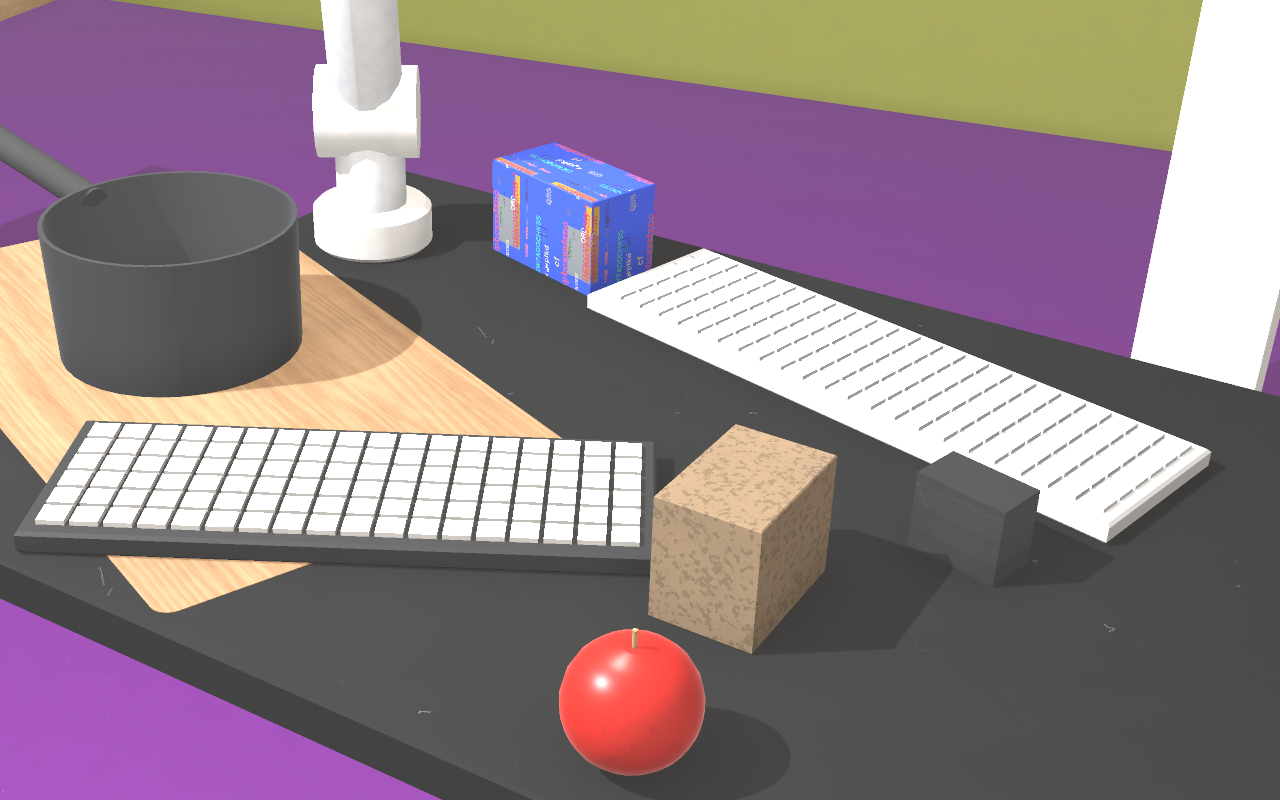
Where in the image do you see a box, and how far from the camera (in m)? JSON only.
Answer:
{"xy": [572, 217], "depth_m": 1.224}

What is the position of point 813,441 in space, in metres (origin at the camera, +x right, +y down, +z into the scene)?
(0.113, 0.027, 1.059)

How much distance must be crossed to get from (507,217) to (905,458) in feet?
1.334

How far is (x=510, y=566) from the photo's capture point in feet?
2.999

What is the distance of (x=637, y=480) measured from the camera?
0.975m

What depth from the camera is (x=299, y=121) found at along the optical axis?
397.5cm

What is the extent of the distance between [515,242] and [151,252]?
0.276 m

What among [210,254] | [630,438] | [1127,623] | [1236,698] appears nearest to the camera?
[1236,698]

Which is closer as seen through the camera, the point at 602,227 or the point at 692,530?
the point at 692,530

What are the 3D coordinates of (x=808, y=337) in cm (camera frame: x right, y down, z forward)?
(11.9, -4.4, 115.5)

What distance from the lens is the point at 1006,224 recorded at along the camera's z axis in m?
3.558

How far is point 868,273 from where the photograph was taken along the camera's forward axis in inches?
129.91

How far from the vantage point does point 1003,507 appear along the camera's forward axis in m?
0.902

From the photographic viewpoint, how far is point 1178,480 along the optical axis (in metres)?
1.016

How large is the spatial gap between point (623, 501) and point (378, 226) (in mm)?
414

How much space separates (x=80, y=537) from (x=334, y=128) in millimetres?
438

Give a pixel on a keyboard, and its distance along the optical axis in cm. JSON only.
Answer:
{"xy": [349, 498], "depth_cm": 95.1}

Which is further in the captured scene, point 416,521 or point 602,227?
point 602,227

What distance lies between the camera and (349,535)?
36.10 inches
